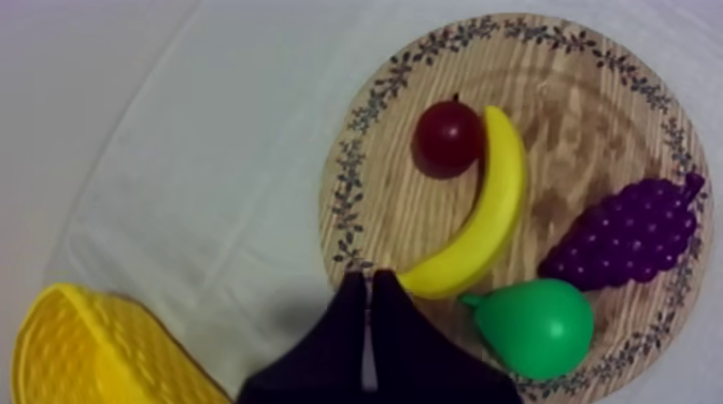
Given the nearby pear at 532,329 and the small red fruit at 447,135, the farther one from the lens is the small red fruit.
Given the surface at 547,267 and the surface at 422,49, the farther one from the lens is the surface at 422,49.
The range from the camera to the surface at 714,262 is 25 centimetres.
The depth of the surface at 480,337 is 29 centimetres.
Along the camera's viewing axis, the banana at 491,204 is 28 centimetres out.
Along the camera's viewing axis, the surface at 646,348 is 25 centimetres out.
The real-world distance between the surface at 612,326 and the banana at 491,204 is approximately 14 centimetres.
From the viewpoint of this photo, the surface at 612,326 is 27 centimetres away.
